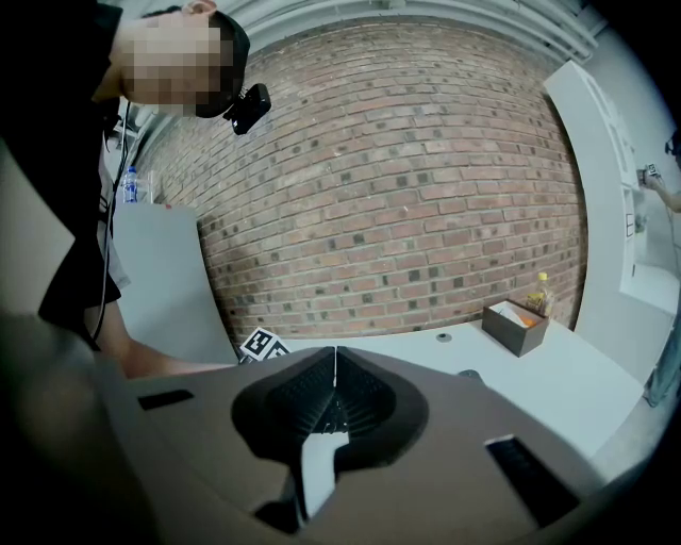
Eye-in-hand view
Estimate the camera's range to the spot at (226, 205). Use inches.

26.2 inches

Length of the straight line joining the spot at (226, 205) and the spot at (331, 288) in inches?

25.8 inches

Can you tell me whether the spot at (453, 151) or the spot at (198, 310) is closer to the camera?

the spot at (453, 151)

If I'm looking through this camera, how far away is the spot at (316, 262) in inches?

25.1 inches

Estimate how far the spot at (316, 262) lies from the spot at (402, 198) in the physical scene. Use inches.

16.1 inches

